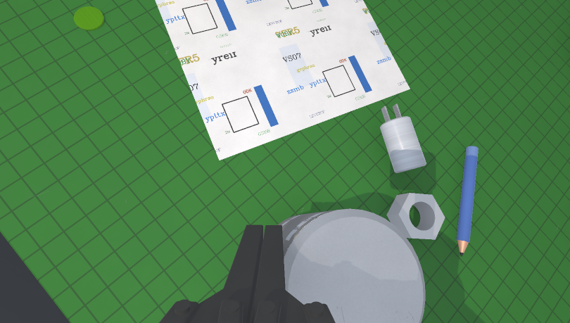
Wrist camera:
Do you think pixel (137,222) or the pen at (467,198) is closer to the camera? pixel (137,222)
dist the can at (354,269) to the coin at (89,18)? 299 mm
How far into the scene is the plug at (401,141), counting from the camera? 243 mm
distance from camera to the can at (354,269)? 127 mm
